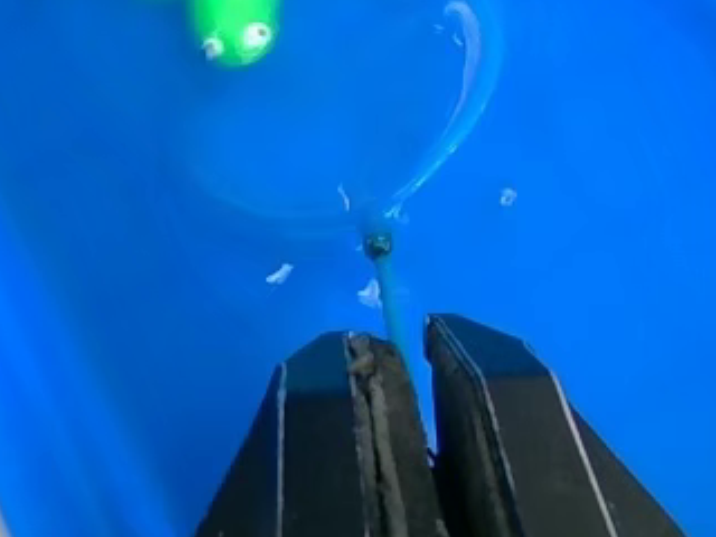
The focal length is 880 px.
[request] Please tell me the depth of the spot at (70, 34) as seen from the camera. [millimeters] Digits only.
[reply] 172
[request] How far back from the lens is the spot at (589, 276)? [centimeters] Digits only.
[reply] 16.7
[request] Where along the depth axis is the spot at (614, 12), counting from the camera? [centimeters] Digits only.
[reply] 18.6
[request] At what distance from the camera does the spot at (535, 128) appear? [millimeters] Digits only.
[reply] 176
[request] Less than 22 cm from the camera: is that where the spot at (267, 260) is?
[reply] yes
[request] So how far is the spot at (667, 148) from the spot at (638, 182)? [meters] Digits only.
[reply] 0.010
